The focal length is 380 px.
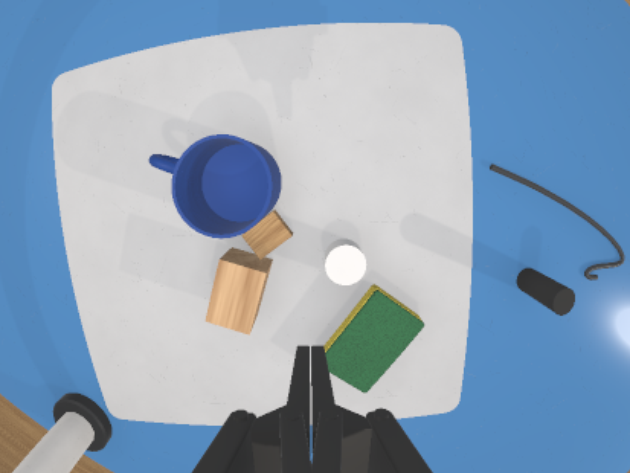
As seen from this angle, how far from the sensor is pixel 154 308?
381 millimetres

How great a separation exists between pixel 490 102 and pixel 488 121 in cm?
2.0

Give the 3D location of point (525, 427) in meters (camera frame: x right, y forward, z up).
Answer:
(0.286, 0.410, -0.253)

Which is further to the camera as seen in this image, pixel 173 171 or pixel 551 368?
pixel 551 368

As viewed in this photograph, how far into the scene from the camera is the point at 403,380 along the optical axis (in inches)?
15.51

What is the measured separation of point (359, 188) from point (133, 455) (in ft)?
1.506

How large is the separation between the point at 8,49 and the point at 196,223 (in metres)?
0.370

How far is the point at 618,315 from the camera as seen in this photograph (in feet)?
1.251

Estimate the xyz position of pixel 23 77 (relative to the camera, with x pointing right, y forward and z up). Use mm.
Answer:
(-348, 334, 199)

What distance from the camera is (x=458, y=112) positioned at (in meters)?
0.344

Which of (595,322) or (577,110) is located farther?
(595,322)

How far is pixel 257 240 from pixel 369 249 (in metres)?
0.110

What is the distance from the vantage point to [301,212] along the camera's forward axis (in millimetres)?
362

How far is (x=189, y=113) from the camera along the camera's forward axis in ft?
1.134

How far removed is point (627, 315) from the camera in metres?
0.382

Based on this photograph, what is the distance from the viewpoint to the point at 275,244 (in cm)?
35.0

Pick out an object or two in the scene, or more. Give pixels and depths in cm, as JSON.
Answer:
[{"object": "cylinder", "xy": [345, 261], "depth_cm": 33.8}, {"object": "mug", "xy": [221, 185], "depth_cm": 35.4}, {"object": "sponge", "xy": [371, 339], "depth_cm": 35.7}, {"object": "block", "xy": [238, 290], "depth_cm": 32.3}]
